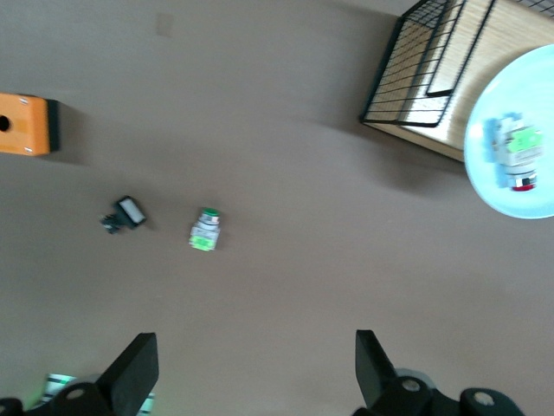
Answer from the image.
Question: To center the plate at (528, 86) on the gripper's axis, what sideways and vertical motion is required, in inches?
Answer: right: 10.9, up: 7.1

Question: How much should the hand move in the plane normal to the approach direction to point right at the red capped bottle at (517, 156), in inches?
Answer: right: 10.3, up: 4.1

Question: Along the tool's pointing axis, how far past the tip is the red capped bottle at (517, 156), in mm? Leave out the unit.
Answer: 198

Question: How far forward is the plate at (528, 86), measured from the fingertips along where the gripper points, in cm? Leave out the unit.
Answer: 21.0

